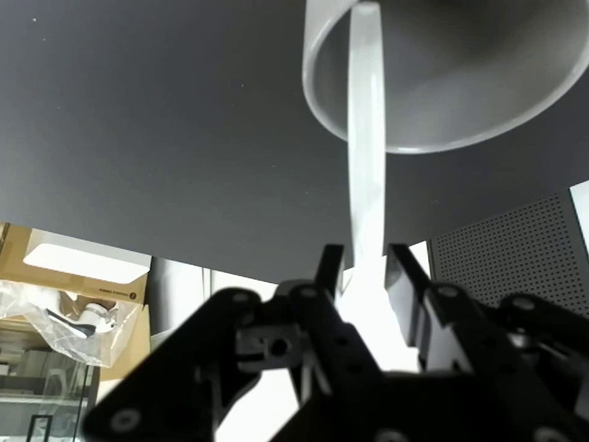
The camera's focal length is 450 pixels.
Find a handle and give the pixel. It may not be in the frame, in which case answer 'null'.
x=367, y=123

Which is more close to camera, the spot at pixel x=477, y=177 or the spot at pixel x=538, y=424?
The spot at pixel x=538, y=424

